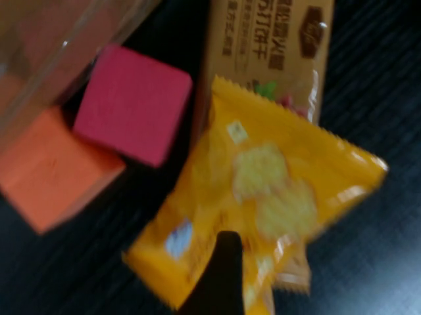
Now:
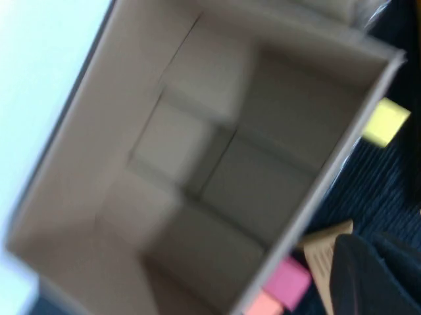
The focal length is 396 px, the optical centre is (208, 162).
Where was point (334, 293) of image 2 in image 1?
on the gripper
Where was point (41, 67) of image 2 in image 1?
out of view
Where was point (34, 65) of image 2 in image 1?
out of view
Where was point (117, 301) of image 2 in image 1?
out of view
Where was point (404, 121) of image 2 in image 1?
out of view
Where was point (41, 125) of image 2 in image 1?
out of view
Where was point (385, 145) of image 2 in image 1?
out of view
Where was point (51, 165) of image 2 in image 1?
out of view
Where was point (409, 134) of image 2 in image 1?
out of view
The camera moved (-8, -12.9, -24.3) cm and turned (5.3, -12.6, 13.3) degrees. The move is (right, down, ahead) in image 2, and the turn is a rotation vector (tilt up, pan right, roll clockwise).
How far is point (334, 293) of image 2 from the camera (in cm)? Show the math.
Same point in image 1: it moves with the camera, so can't triangulate
Depth by eye ≈ 11.2 cm
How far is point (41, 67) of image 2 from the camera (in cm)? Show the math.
Same point in image 1: out of view, so can't triangulate
Depth by eye ≈ 32.9 cm
